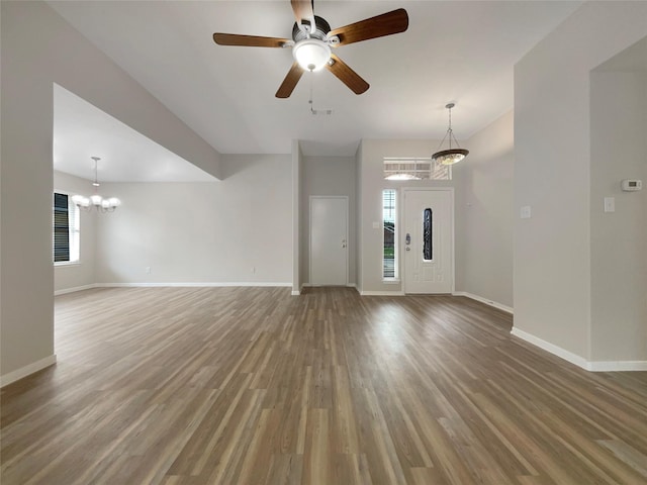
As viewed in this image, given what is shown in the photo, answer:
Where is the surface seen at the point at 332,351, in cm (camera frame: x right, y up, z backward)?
(9, -108, -246)

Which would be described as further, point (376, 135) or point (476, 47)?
point (376, 135)

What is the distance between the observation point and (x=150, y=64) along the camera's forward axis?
2871 millimetres

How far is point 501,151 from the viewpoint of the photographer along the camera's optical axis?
4.09m

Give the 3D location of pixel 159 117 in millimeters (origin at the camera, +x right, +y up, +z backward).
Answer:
(-2467, 1875, -3711)

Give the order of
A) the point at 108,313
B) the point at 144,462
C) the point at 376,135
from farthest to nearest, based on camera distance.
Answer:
the point at 376,135 → the point at 108,313 → the point at 144,462

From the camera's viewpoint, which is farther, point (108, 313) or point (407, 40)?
point (108, 313)

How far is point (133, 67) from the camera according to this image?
2.92 meters

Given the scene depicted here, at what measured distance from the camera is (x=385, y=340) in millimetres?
2748

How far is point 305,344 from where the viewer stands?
2643 mm

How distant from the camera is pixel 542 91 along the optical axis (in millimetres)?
2555

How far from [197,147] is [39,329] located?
390cm

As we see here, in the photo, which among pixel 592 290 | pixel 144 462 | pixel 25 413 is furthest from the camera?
pixel 592 290

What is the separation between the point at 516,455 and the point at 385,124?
4542 mm

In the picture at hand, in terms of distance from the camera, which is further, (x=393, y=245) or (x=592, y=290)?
(x=393, y=245)

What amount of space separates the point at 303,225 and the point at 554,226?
4.55 m

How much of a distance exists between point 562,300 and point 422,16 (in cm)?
295

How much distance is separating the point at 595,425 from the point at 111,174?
7.99 metres

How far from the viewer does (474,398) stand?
1.71 metres

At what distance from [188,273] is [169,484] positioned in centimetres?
584

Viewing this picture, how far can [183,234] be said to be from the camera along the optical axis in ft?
20.4

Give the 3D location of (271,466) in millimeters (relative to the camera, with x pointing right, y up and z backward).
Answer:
(-250, -1074, -1186)

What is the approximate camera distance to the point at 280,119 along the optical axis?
13.9 ft
